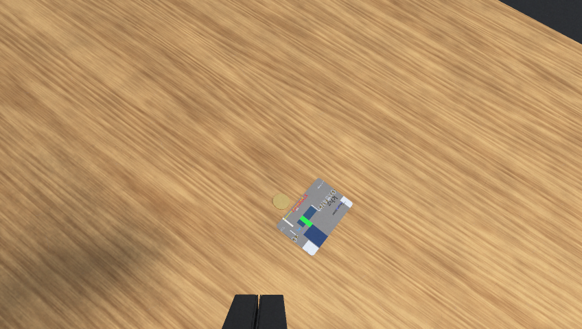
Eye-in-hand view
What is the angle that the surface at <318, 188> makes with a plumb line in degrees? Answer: 90 degrees
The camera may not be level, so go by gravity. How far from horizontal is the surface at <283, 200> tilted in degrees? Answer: 0 degrees
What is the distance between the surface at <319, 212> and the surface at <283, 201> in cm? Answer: 4.5 centimetres
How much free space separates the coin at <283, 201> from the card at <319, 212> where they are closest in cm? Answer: 0.4 centimetres
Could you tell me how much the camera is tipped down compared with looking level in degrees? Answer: 60 degrees
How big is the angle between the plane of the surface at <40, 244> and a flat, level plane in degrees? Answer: 0 degrees
